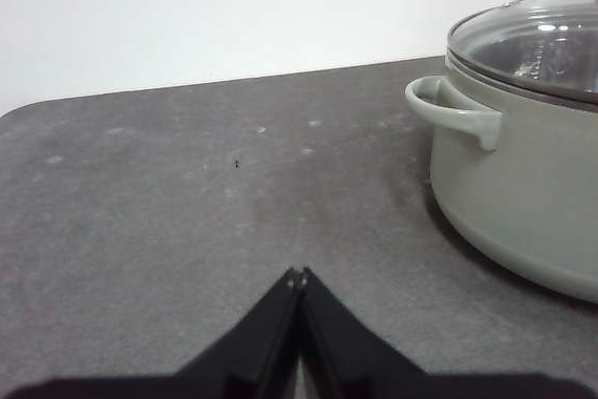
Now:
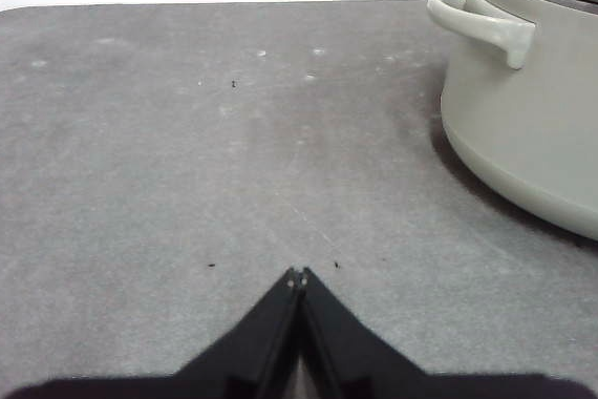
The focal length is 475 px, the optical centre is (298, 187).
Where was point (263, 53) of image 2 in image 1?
[263, 129]
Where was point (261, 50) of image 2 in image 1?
[261, 127]
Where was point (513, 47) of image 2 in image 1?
[484, 134]
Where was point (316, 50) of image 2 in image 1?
[312, 122]
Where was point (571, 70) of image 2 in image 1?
[538, 153]
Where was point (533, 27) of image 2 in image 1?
[500, 116]
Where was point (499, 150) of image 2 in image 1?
[486, 222]
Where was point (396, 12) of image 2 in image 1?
[384, 76]
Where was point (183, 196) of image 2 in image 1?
[195, 285]
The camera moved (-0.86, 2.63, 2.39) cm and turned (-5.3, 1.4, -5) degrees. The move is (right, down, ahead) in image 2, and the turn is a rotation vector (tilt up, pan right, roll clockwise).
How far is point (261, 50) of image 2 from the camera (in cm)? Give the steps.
In image 1: (261, 127)
Lens distortion: small
Corrected for the turn = (261, 127) rotated by (5.3, -1.4, 5) degrees = (256, 78)
Disparity in y = 78 - 50 = 28 px
Pixels from centre = 78 - 187 = -109 px
Depth = (focal length * move down - pixels from centre * move ahead) / disparity = (475 * 2.63 - (-109) * 2.39) / 28 = (1249.25 - (-260.51)) / 28 = 1509.76 / 28 = 53.9 cm
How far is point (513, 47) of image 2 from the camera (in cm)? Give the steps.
In image 1: (484, 134)
Lens distortion: small
Corrected for the turn = (484, 134) rotated by (5.3, -1.4, 5) degrees = (479, 106)
Disparity in y = 106 - 47 = 59 px
Pixels from centre = 106 - 187 = -81 px
Depth = (focal length * move down - pixels from centre * move ahead) / disparity = (475 * 2.63 - (-81) * 2.39) / 59 = (1249.25 - (-193.59)) / 59 = 1442.84 / 59 = 24.5 cm
